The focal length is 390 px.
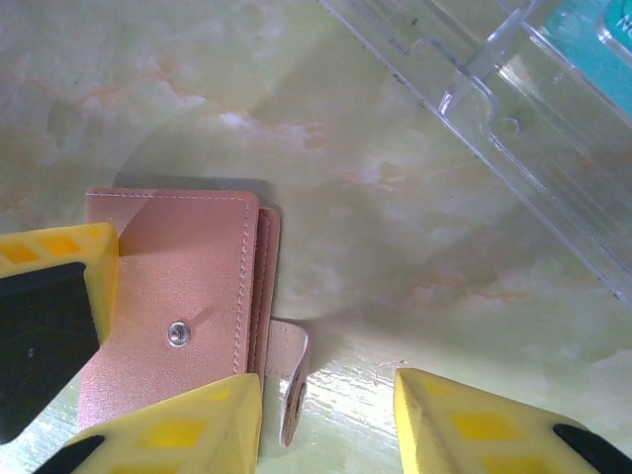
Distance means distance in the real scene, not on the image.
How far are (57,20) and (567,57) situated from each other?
0.19m

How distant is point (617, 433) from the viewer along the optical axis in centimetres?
11.8

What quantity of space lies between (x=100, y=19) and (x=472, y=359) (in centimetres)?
19.4

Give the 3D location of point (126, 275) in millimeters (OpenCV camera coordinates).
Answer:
(-74, 15, 150)

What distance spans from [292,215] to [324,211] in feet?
0.04

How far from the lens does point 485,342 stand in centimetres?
12.6

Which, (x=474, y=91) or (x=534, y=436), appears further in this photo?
(x=474, y=91)

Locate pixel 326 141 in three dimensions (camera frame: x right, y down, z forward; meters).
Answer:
(0.004, -0.034, 0.136)

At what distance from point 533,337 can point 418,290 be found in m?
0.04

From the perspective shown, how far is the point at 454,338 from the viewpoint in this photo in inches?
5.07

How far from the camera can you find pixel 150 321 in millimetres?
149

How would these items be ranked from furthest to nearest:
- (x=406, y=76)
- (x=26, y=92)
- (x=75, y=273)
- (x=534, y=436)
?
(x=26, y=92) > (x=406, y=76) > (x=75, y=273) > (x=534, y=436)

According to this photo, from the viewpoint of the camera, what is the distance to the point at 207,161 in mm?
148

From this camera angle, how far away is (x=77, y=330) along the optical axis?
11.6 cm

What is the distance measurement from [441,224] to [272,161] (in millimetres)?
64

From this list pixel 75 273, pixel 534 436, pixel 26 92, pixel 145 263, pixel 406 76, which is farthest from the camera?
pixel 26 92

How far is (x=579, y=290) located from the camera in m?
0.12

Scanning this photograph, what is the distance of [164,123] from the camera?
0.499 feet

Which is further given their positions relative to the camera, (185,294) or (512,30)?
(185,294)

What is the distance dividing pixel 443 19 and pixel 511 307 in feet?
0.31

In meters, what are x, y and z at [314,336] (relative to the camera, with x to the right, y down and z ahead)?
(-0.001, 0.037, 0.141)

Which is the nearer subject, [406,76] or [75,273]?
[75,273]

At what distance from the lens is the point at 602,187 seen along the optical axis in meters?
0.11
